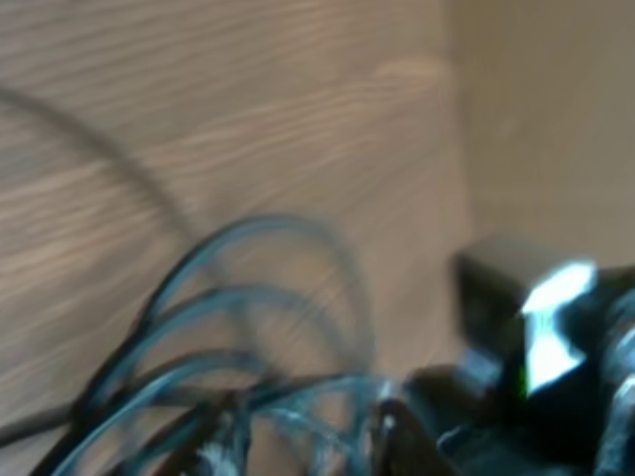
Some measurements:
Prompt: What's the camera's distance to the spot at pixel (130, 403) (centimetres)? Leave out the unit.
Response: 38.1

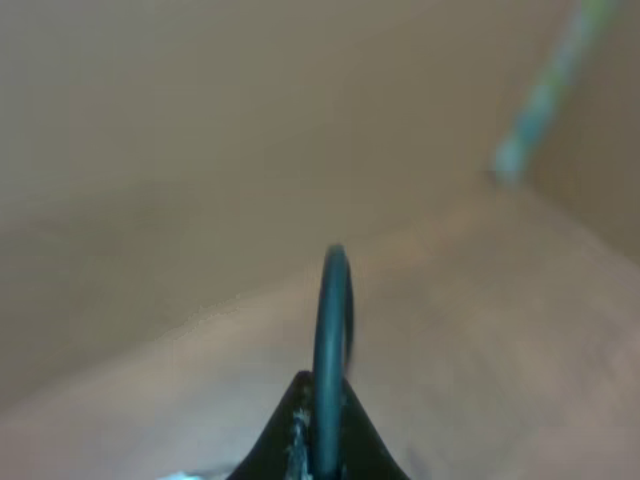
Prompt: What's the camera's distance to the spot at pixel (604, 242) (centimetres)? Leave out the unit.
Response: 83.4

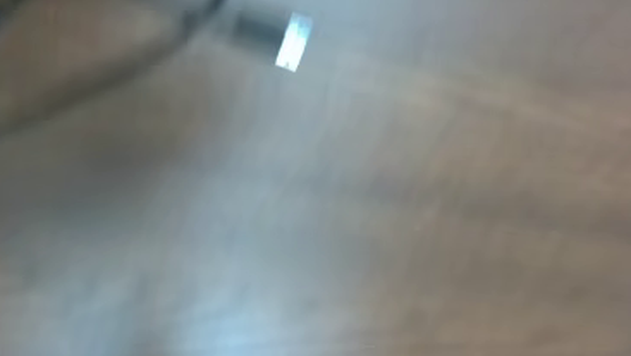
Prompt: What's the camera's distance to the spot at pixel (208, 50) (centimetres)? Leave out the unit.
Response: 30.8

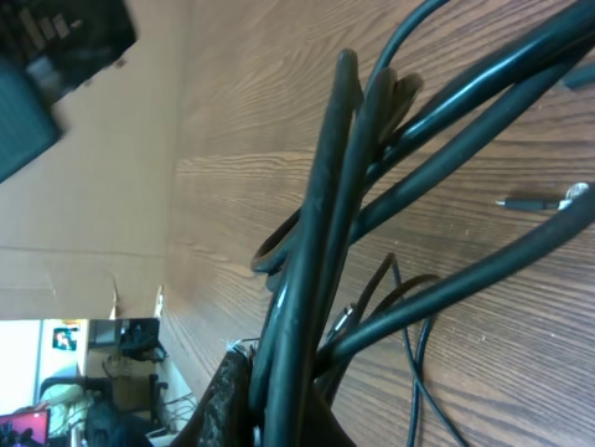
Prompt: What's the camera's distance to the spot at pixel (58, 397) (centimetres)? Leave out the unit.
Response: 315.9

